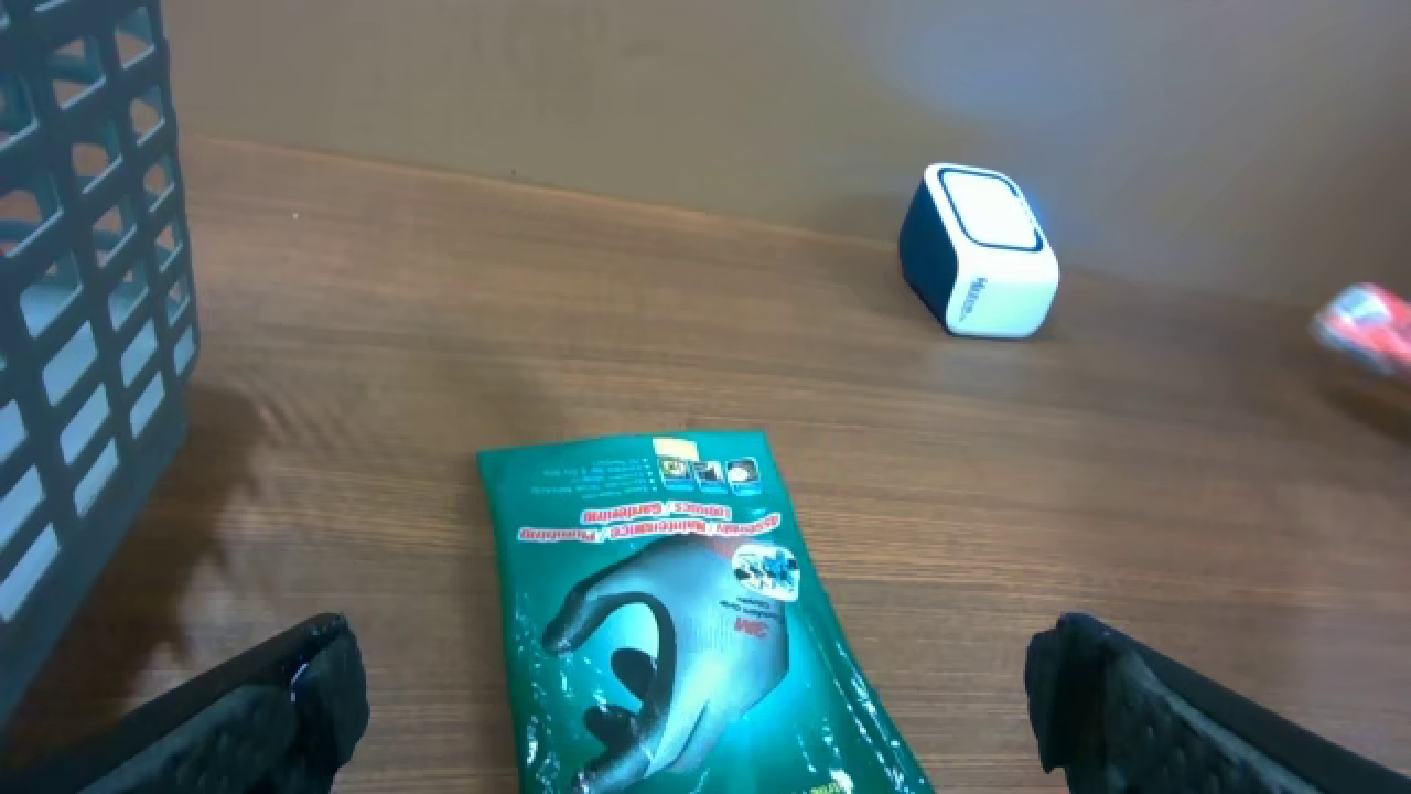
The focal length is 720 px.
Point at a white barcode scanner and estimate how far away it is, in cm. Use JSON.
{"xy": [977, 254], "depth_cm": 50.5}
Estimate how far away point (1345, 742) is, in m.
0.31
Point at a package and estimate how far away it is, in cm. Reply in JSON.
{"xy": [688, 684], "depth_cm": 24.7}
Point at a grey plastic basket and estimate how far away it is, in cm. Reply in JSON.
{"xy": [100, 338], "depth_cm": 22.9}
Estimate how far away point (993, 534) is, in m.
0.37
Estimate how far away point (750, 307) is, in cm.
50.0
